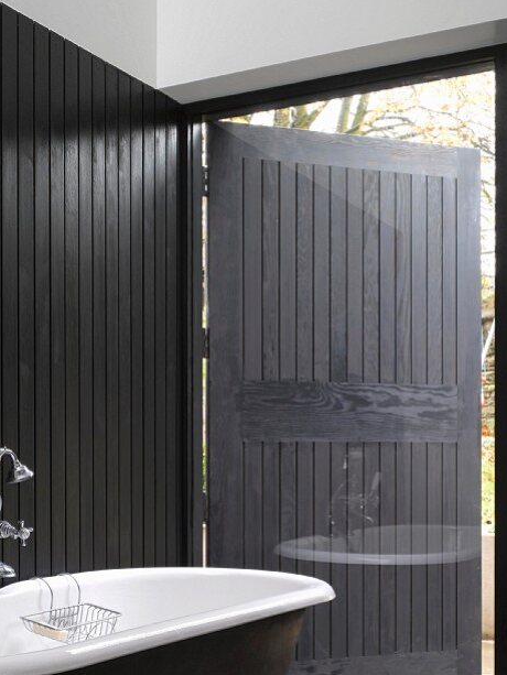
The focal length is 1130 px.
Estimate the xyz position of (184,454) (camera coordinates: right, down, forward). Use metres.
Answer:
(-0.24, 0.41, 3.95)

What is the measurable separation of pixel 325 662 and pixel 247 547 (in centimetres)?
47

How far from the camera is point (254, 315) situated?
3.90m

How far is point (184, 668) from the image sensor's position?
8.08 ft

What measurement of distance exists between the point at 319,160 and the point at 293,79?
300 mm

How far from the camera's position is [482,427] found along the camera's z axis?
3516 mm

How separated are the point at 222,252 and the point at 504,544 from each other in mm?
1409

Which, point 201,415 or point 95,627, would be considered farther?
point 201,415

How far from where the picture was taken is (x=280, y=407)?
3.83 m

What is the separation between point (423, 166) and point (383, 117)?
0.84ft

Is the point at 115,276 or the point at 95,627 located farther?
the point at 115,276

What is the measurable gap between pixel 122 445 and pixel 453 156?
4.60 ft

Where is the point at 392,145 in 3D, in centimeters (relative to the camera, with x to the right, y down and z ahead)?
(46, -63, 367)

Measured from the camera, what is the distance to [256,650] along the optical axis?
2.70 metres

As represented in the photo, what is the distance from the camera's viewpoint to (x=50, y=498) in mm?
3278

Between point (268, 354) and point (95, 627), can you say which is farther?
point (268, 354)

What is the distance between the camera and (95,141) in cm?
354

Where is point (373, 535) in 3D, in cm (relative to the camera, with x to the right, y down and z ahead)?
(39, 65, 367)

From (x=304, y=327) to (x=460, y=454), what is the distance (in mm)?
675

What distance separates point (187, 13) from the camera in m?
3.87

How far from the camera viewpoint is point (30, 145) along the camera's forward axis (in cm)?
324
